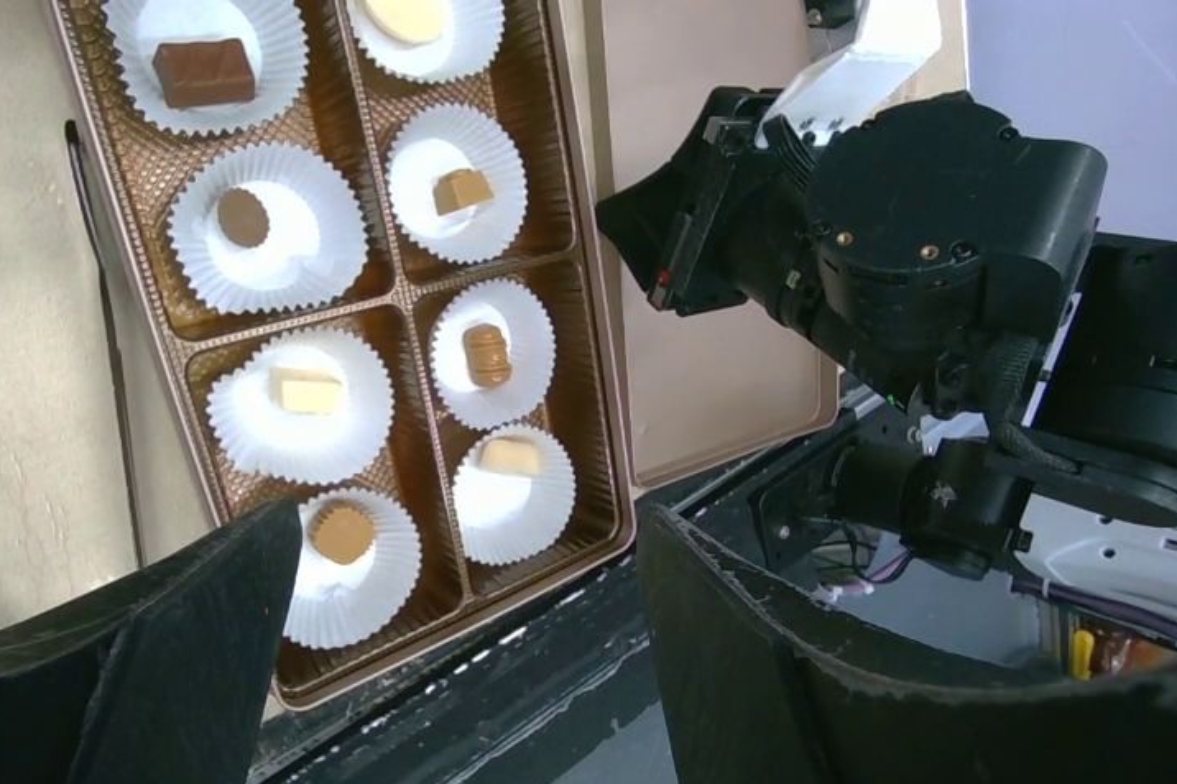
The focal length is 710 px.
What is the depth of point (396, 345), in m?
0.321
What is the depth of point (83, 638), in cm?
7.7
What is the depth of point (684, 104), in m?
0.430
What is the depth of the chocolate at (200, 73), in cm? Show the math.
True size ≈ 3.5 cm
Edge pixels: (159, 76), (251, 70)
Size in pixels = √((251 − 159)² + (76 − 70)²) = 92 px
Distance = focal length × true size ÷ size in pixels = 710 × 3.5 ÷ 92 = 27.0 cm
